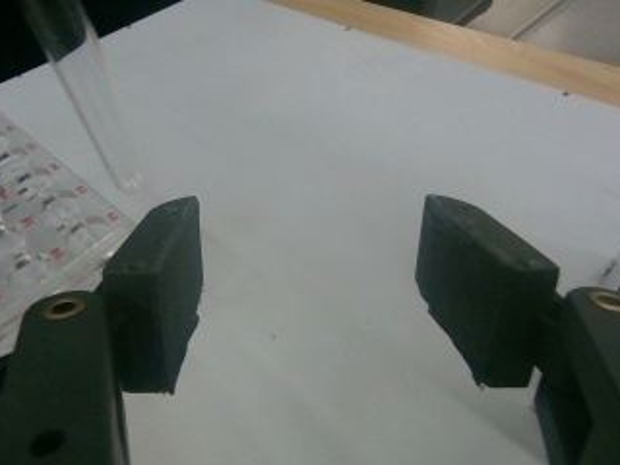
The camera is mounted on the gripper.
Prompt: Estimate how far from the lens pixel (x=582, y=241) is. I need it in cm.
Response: About 23.6 centimeters

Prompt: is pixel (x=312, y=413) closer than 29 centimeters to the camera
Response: Yep

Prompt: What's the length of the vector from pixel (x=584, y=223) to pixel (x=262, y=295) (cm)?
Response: About 18.2 centimeters

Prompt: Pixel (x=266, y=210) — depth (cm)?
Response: About 25.8 centimeters

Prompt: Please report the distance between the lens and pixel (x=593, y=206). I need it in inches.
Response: About 9.9 inches

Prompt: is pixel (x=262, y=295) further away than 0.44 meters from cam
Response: Nope

